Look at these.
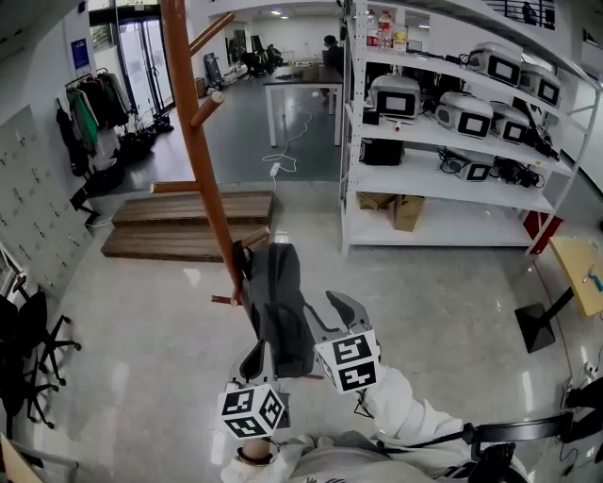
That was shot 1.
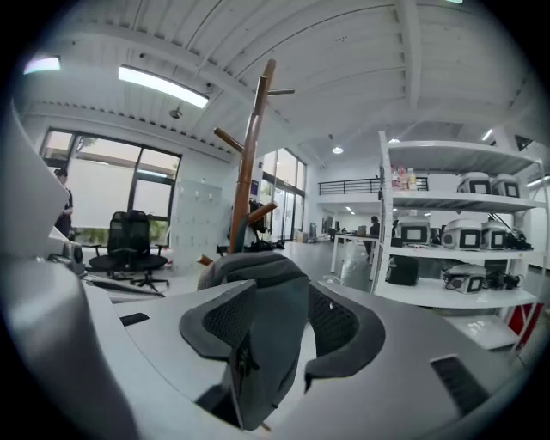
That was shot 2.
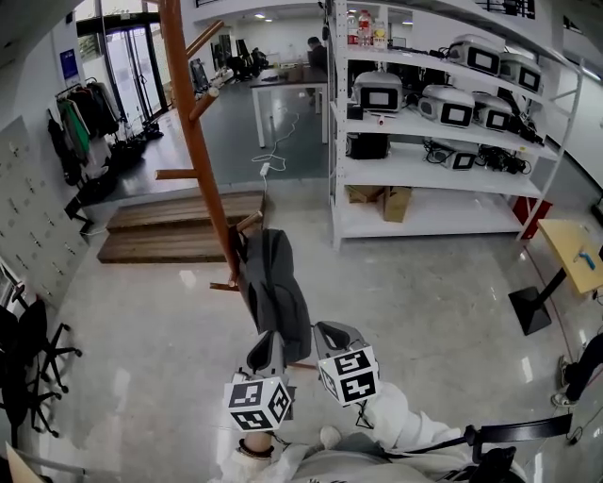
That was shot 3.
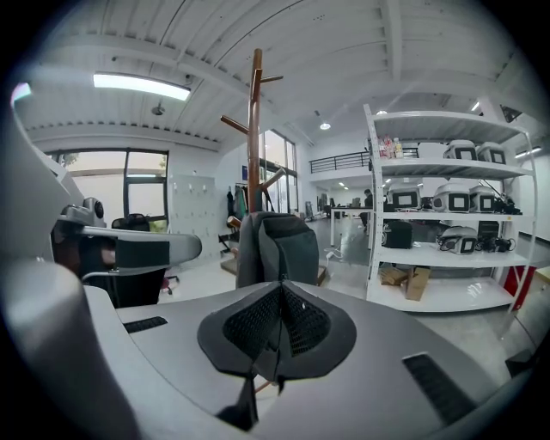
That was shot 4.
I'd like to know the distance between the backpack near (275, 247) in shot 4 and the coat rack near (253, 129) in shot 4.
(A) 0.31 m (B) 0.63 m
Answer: A
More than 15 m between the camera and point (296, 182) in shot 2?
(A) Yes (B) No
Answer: B
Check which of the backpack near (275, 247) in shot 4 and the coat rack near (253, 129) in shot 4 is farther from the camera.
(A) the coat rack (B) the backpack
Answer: A
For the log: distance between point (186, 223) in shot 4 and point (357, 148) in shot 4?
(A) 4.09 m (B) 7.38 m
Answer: B
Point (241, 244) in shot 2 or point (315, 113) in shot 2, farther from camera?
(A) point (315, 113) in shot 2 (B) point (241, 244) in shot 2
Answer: A
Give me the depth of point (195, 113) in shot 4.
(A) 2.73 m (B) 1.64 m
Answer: B
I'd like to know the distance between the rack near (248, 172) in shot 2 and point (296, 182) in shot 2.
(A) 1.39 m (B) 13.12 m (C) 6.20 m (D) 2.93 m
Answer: C
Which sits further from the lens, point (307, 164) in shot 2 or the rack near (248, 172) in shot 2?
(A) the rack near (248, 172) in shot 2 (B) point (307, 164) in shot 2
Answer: B
